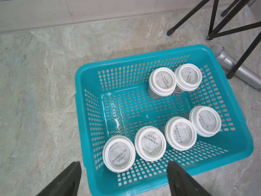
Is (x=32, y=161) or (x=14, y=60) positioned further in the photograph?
(x=14, y=60)

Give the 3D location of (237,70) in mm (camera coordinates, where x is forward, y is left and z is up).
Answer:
(386, -354, 83)

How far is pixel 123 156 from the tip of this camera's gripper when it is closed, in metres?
0.15

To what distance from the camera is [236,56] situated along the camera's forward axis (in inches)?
17.02

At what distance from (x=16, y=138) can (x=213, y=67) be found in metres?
0.54

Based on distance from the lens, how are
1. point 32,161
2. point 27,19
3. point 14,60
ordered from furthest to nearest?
point 27,19, point 14,60, point 32,161

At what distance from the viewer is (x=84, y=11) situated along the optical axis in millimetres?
396

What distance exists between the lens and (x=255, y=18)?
0.50 metres

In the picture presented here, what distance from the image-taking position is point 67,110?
1.019 ft

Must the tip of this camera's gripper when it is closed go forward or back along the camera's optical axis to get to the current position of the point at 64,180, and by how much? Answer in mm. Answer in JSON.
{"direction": "back", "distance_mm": 27}

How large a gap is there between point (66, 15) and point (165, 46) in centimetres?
37.0

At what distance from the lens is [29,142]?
0.905 ft

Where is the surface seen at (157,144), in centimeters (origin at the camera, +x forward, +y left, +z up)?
(24.7, -6.0, -9.8)

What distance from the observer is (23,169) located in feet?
0.84

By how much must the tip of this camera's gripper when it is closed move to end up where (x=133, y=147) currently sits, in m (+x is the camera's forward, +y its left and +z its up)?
(0.142, -0.011, -0.047)

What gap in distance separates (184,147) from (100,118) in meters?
0.21

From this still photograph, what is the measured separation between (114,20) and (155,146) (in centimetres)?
42.9

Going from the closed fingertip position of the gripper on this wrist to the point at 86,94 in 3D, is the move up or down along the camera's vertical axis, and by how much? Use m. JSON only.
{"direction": "up", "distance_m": 0.060}

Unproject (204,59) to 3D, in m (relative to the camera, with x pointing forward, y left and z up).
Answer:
(0.300, -0.192, 0.094)

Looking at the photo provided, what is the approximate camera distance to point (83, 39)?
0.38 m

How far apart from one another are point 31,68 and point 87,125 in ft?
0.94

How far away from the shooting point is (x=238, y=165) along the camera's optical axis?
325mm

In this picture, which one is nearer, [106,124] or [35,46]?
[106,124]

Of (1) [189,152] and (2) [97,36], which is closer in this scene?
(1) [189,152]

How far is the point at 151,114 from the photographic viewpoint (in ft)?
1.09

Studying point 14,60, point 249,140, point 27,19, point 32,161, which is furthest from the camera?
point 27,19

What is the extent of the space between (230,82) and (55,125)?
579 mm
